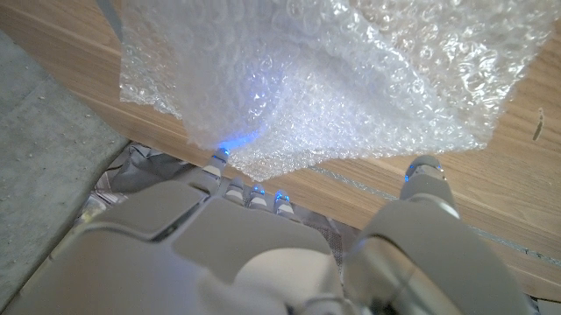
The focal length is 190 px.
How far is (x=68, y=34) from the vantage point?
0.235 meters

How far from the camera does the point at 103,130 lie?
487mm

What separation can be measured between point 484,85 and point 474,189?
17.3 cm

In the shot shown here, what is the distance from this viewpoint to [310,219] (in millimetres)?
559

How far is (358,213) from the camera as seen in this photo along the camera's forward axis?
0.458m

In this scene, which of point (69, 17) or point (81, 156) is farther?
point (81, 156)

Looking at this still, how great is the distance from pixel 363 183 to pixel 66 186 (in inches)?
25.09

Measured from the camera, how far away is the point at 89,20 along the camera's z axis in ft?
0.668

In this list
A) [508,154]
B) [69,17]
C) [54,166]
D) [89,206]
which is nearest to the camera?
[508,154]

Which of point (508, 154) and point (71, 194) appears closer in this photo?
point (508, 154)

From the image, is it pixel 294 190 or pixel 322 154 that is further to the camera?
pixel 294 190

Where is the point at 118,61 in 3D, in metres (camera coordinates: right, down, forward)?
(-0.211, -0.121, 0.248)

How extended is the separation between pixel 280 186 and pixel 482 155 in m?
0.351

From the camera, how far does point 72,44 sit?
248 millimetres

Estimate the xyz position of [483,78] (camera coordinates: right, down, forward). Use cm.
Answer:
(12.6, -5.0, 12.3)

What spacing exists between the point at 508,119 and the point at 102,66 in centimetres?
45.4

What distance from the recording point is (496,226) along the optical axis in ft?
0.984

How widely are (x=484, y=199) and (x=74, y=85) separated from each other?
665 mm

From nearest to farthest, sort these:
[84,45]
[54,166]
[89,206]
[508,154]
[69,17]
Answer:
[508,154] → [69,17] → [84,45] → [54,166] → [89,206]

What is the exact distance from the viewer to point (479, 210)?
276 mm

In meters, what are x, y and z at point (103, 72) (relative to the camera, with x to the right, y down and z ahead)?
(-0.261, -0.124, 0.282)

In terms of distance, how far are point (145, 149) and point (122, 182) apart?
0.099 metres

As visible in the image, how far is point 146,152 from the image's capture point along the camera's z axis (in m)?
0.541
